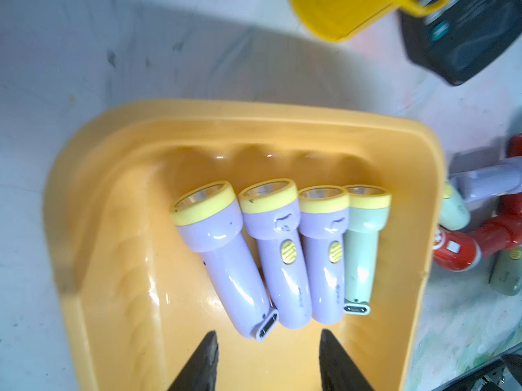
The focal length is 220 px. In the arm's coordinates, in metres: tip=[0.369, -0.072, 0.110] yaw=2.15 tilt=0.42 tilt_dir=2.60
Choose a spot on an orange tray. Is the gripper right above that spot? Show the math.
Orange tray: pixel (74, 203)
Spot straight below the gripper: (233, 258)
Gap right in the picture ~ -0.071 m
Gap up in the picture ~ 0.052 m
Picture right, in the arm's axes = (cos(yaw), sin(yaw)) = (cos(2.15), sin(2.15)) = (-0.547, 0.837)
Picture up, in the arm's axes = (-sin(yaw), cos(yaw)) = (-0.837, -0.547)
Move = gap right * picture right + gap up * picture up = -0.071 * (-0.547, 0.837) + 0.052 * (-0.837, -0.547) = (-0.005, -0.088) m
New position = tip + move = (0.369, -0.072) + (-0.005, -0.088) = (0.364, -0.160) m
Length of the move = sqrt((-0.005)**2 + (-0.088)**2) = 0.088 m
Lined up (within 0.02 m)? 0.088 >= 0.02, so no
